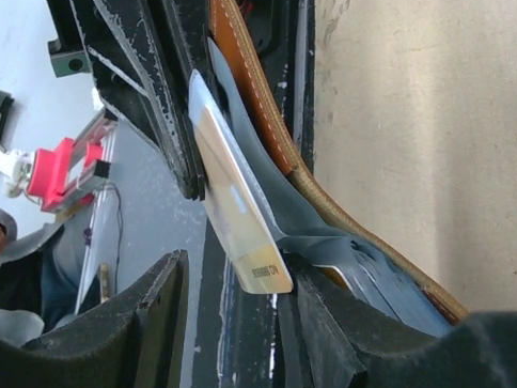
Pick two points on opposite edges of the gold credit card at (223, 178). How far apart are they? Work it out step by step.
True span ~ 6.2 cm
Endpoints: (190, 91), (267, 293)
Span in the image = sqrt((267 - 190)**2 + (293 - 91)**2) = 216 px
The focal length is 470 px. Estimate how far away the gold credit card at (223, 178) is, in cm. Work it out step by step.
Depth = focal length * true span / span in the image = 470 * 6.2 / 216 = 13.5 cm
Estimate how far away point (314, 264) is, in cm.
12.3
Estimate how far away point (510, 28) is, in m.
0.222
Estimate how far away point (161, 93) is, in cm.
15.2
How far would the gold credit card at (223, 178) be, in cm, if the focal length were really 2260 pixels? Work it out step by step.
Depth = focal length * true span / span in the image = 2260 * 6.2 / 216 = 64.9 cm
